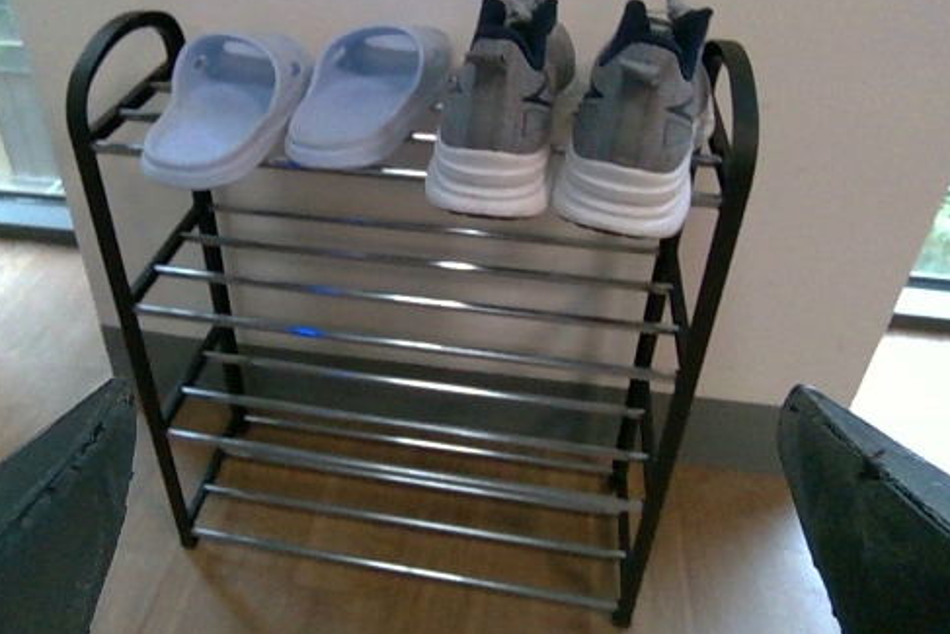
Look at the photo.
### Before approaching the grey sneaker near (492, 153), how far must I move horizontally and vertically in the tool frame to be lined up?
4.9 cm right, 12.2 cm down

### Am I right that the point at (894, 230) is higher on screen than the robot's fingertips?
Yes

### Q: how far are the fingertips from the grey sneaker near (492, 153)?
Approximately 37.3 cm

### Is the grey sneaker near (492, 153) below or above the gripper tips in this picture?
Above

